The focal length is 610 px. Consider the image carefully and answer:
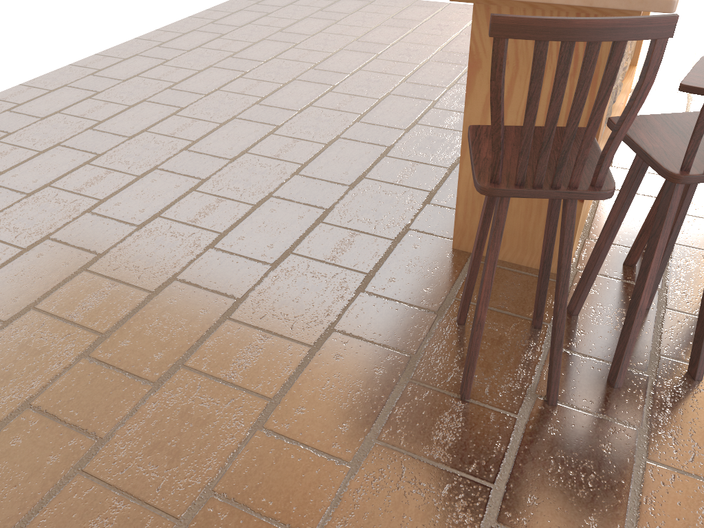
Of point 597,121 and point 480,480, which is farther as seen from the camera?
point 480,480

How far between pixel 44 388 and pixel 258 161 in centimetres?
190

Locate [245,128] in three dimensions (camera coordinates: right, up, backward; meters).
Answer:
(-0.72, 0.91, -4.11)

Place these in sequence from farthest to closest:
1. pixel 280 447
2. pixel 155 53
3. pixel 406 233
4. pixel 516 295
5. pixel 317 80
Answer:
pixel 155 53, pixel 317 80, pixel 406 233, pixel 516 295, pixel 280 447

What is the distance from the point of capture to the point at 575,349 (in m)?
2.36

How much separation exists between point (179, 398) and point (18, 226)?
5.36 ft

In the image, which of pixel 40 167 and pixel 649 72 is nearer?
pixel 649 72

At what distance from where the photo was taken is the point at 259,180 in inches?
139

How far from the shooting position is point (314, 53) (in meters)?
5.35

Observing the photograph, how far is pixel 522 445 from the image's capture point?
6.61 ft

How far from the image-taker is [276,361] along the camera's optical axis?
236 cm

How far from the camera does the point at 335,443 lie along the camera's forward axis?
204 centimetres

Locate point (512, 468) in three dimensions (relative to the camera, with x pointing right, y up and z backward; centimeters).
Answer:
(51, -65, -195)

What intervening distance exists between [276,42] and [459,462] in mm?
4682

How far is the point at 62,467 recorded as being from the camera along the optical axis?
2.00 m

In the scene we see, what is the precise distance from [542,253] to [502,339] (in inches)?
16.0

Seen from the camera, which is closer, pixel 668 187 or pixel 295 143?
pixel 668 187

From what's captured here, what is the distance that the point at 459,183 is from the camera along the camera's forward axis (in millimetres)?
2718

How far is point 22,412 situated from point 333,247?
147 cm

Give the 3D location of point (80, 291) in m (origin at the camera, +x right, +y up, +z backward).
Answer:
(-1.22, -0.12, -2.74)

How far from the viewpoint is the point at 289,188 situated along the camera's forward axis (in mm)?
3444

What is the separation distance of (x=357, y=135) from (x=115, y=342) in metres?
2.14

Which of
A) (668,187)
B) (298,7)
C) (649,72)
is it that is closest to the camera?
(649,72)
